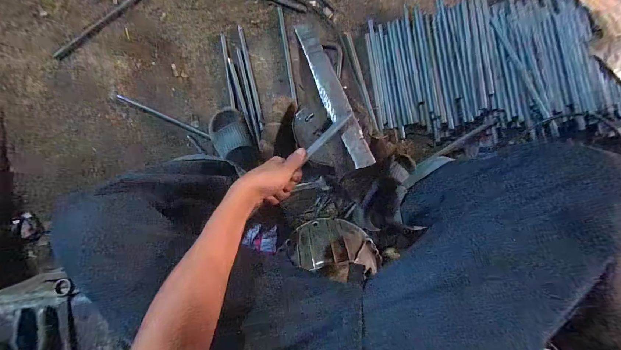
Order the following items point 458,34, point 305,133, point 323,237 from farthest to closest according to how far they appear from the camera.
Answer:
point 458,34 → point 323,237 → point 305,133

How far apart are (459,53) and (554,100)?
0.295 m

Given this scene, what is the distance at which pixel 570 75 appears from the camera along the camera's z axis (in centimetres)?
76.3

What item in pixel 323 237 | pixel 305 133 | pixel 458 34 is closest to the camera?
pixel 305 133

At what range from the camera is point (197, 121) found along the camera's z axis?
830 mm

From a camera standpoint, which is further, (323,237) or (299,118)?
(323,237)

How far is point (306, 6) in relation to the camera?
868 mm

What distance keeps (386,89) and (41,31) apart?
1070mm

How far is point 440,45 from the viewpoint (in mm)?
830

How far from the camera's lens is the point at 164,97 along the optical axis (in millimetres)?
841

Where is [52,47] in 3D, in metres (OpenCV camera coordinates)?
(-0.781, -0.385, 0.810)

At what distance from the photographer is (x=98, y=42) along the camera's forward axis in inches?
32.53

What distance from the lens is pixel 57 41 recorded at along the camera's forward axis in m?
0.814

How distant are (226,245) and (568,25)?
3.577ft

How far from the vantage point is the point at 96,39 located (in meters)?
0.827

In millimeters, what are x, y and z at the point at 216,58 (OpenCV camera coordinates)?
(-295, -363, 838)

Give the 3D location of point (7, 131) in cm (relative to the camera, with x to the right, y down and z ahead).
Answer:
(-87.6, -12.6, 77.5)

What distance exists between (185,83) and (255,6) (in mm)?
329

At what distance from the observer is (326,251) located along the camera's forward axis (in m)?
0.707

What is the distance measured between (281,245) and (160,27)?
30.61 inches

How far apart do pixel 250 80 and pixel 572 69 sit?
3.068 ft

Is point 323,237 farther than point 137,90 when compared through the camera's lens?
No
